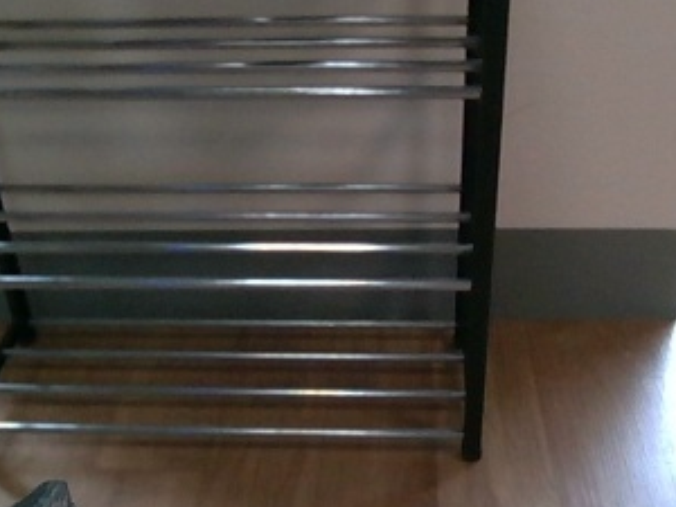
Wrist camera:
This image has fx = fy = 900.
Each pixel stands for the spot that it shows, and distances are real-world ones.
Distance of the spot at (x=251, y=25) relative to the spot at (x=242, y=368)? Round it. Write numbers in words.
Thirteen inches

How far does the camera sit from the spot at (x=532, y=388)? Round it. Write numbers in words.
Thirty-five inches

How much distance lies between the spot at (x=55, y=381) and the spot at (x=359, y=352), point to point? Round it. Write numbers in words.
Twelve inches

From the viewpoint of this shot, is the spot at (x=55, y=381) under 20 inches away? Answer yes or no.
No

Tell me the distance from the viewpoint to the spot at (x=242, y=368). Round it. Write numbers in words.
Thirty-seven inches

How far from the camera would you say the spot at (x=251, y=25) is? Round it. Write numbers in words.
Thirty-three inches

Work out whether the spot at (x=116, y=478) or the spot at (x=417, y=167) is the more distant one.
The spot at (x=417, y=167)

